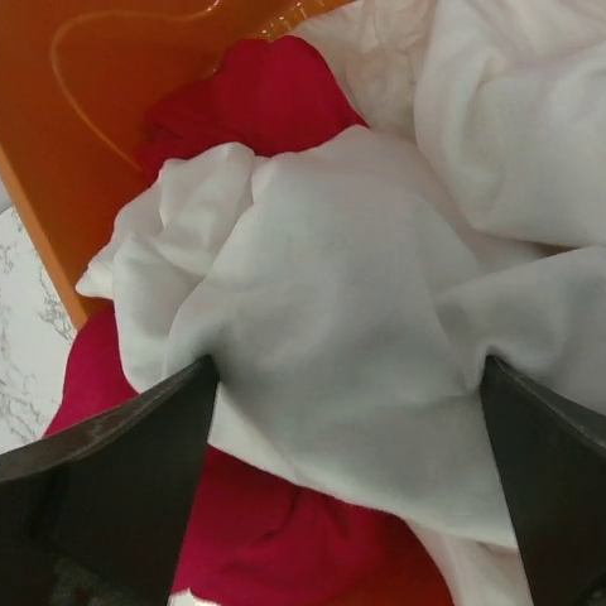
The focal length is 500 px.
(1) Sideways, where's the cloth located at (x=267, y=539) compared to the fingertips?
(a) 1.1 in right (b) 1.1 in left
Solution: (b) 1.1 in left
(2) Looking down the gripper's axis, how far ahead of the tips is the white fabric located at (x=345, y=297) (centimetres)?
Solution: 1.3 cm.
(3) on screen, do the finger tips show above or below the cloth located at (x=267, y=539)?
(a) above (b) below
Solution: (a) above
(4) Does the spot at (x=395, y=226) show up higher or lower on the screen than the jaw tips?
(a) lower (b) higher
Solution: (b) higher
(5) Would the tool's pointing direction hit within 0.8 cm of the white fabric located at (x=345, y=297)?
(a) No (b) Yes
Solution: (a) No
